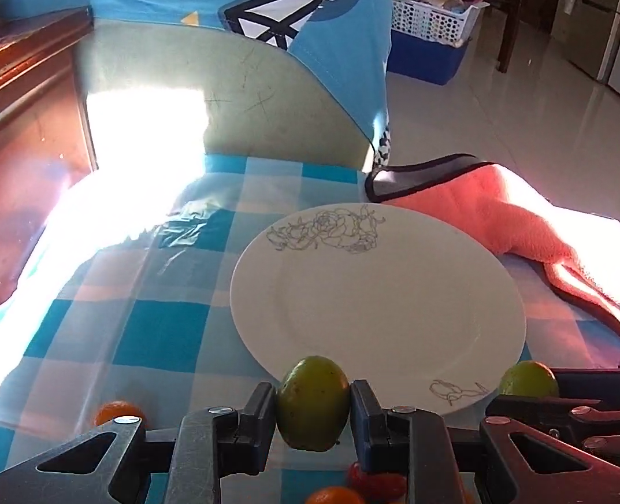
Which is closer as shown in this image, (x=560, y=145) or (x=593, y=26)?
(x=560, y=145)

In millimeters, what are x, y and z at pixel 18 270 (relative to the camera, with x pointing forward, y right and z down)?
(310, -251, 10)

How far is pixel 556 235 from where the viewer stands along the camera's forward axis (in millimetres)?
314

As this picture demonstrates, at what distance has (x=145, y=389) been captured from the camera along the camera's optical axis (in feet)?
0.772

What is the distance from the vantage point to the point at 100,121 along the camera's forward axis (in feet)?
1.393

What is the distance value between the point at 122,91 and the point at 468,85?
5.738ft

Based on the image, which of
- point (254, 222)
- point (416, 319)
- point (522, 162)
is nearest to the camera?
point (416, 319)

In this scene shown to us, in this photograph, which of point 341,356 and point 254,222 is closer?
point 341,356

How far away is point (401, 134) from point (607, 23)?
7.630ft

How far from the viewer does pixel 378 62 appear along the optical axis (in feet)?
1.252

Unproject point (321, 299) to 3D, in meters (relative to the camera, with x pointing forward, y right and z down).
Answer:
(0.296, 0.008, 0.033)

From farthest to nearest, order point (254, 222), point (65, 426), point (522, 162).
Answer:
point (522, 162) → point (254, 222) → point (65, 426)

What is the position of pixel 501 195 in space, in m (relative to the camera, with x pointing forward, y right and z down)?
(0.377, 0.180, -0.056)

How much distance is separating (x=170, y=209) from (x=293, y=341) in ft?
0.624

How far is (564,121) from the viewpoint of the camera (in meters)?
1.650

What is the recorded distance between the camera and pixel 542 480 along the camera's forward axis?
0.060 metres

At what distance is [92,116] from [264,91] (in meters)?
0.197

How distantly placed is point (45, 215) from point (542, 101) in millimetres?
2122

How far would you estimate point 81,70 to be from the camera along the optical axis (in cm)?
38.2

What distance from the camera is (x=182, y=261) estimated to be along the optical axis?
0.324 m

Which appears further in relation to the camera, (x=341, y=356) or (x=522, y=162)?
(x=522, y=162)

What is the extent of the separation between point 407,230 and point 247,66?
0.707ft

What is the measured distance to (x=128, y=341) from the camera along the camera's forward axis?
0.860 feet
